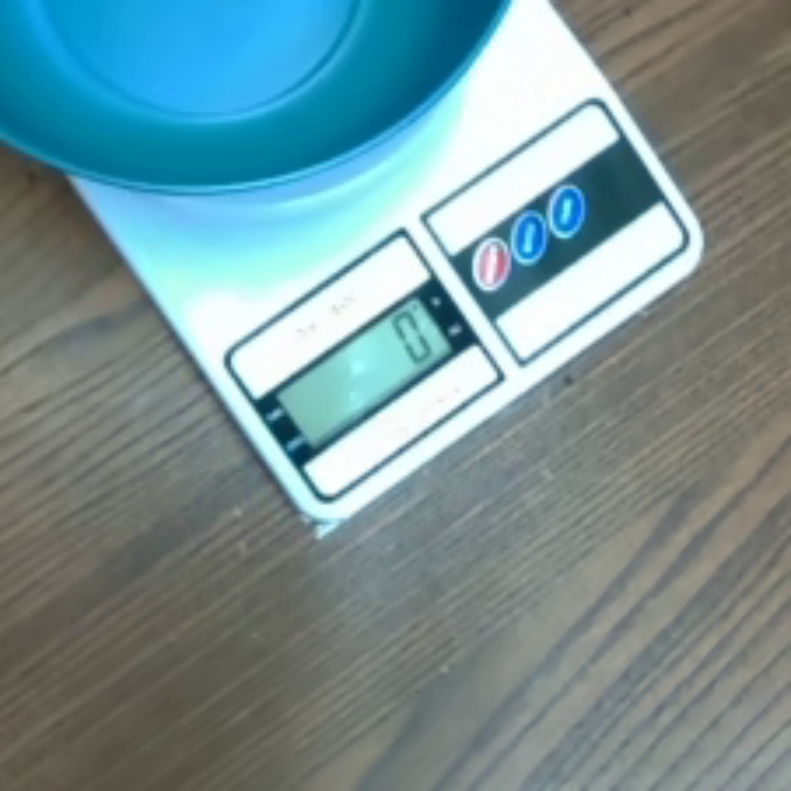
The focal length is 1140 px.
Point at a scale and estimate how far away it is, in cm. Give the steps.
Location: (383, 295)
Edge pixels: (196, 363), (606, 82)
Size in pixels = sqrt((606 - 196)**2 + (363 - 82)**2) = 497 px
True size ~ 15.2 cm
Depth = focal length * true size / size in pixels = 1140 * 15.2 / 497 = 34.9 cm
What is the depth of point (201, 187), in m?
0.262
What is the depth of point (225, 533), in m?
0.355
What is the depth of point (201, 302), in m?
0.338
